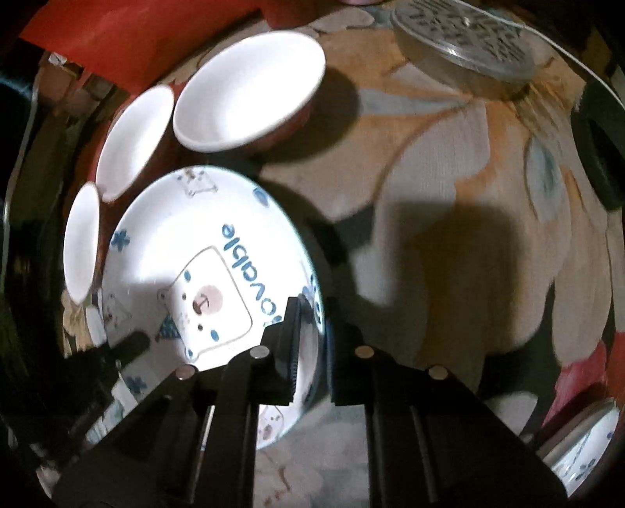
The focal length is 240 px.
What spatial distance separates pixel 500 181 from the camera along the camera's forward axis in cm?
11.9

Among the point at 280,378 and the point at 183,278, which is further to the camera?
the point at 183,278

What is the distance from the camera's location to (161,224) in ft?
0.51

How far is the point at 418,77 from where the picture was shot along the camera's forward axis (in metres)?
0.14

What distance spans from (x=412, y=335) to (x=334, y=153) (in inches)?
4.87

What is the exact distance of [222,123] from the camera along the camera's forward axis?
15.5cm

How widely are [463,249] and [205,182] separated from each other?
0.532 ft

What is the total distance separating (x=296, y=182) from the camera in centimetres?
15.3

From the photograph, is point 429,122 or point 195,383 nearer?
point 195,383

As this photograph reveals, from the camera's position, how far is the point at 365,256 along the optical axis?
0.446 feet

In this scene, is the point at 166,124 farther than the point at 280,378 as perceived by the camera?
Yes

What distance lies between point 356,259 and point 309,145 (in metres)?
0.08

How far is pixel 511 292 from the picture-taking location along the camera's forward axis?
0.11m

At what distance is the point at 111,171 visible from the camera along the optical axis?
0.542ft

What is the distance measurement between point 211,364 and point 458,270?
0.561 ft

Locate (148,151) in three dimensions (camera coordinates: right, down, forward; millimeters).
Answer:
(-156, -95, 181)

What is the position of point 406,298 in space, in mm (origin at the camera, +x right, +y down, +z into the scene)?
(56, 28, 127)
